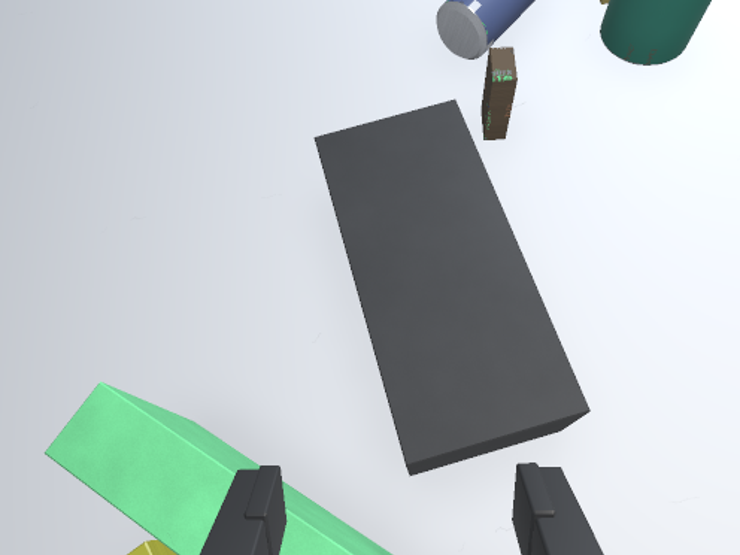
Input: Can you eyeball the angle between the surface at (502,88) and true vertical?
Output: 1 deg.
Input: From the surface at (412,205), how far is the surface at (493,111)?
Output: 12.7 centimeters.
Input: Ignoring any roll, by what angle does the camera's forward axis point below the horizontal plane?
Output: 65 deg.
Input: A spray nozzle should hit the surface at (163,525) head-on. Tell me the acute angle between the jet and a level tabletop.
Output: 90 deg.
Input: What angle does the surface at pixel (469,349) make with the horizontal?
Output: 0 deg.
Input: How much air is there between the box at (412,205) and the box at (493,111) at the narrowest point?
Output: 3.3 centimeters.
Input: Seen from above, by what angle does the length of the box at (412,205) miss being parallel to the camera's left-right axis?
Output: 75 deg.
